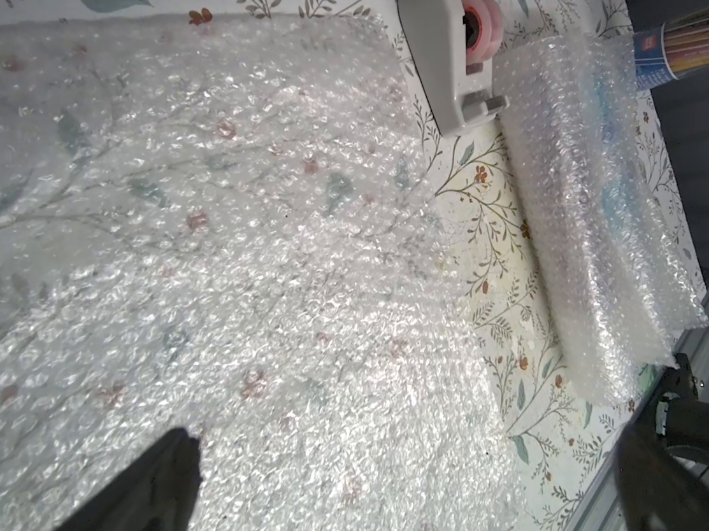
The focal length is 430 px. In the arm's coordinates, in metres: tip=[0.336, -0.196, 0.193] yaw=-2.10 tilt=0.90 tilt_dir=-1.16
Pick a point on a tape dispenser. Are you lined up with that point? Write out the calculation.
Tape dispenser: at (435, 41)
Spot straight below the gripper: (210, 364)
Offset right in the picture ≈ 0.137 m
Offset up in the picture ≈ 0.216 m
Picture right, in the arm's axes = (cos(yaw), sin(yaw)) = (cos(-2.10), sin(-2.10)) = (-0.505, -0.863)
Picture up, in the arm's axes = (-sin(yaw), cos(yaw)) = (0.863, -0.505)
Move = offset right * picture right + offset up * picture up = 0.137 * (-0.505, -0.863) + 0.216 * (0.863, -0.505) = (0.117, -0.227) m
Target = tip + move = (0.336, -0.196) + (0.117, -0.227) = (0.453, -0.423) m
Length of the move = sqrt(0.117^2 + (-0.227)^2) = 0.255 m
Lined up (within 0.02 m)? 0.255 >= 0.02, so no
